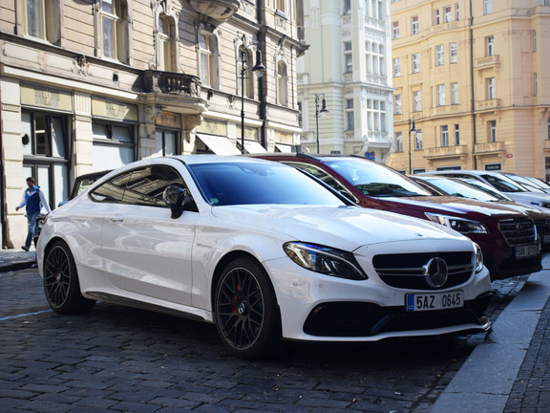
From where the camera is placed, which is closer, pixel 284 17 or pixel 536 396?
pixel 536 396

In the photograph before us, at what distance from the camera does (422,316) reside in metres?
4.98

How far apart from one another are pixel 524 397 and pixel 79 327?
4.18 m

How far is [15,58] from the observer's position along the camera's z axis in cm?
1857

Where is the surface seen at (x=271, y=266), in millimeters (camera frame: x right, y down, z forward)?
(-23, 417, 4996)

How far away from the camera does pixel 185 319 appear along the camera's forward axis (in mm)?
7097

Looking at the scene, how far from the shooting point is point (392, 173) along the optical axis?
389 inches

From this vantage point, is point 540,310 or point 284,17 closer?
point 540,310

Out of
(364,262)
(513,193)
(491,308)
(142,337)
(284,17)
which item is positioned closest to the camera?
(364,262)

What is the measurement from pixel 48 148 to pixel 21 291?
35.2 ft

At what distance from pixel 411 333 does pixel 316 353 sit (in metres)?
0.91

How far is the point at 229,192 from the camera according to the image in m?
6.10

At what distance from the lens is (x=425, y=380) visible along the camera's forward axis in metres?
4.74

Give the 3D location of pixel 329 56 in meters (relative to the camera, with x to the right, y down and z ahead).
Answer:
(4.06, -11.07, 53.07)

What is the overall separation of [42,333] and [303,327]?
283 cm

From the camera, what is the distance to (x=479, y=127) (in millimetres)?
63115

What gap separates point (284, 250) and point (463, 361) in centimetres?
156

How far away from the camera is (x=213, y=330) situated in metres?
6.53

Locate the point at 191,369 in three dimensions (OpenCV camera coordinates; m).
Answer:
(-0.59, 1.16, 5.09)

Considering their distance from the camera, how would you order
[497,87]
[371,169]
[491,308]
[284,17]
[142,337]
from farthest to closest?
[497,87] → [284,17] → [371,169] → [491,308] → [142,337]

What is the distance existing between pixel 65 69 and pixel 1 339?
50.7 ft

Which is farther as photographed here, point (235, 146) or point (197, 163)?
point (235, 146)

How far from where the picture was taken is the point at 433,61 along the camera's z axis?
218ft
